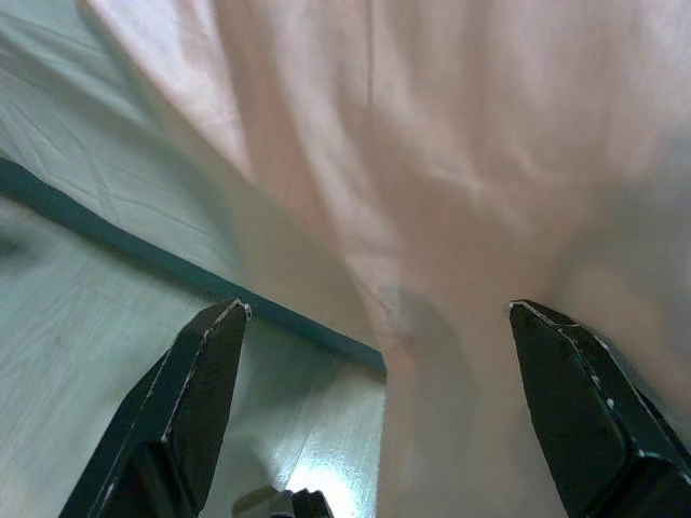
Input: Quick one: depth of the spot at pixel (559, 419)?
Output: Estimated at 8.4 centimetres.
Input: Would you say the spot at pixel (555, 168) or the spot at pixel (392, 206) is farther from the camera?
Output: The more distant is the spot at pixel (392, 206).
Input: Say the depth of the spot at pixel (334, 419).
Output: It's roughly 57.5 centimetres from the lens.
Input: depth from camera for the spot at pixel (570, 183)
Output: 9.2 centimetres from the camera.
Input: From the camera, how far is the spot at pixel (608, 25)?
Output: I'd say 8.0 centimetres.
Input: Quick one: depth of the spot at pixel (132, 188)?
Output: It's roughly 33.8 centimetres from the lens.
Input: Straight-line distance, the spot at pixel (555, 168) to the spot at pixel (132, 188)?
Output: Roughly 32.5 centimetres in a straight line.
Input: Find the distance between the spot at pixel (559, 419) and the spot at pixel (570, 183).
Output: 4.8 centimetres or so.
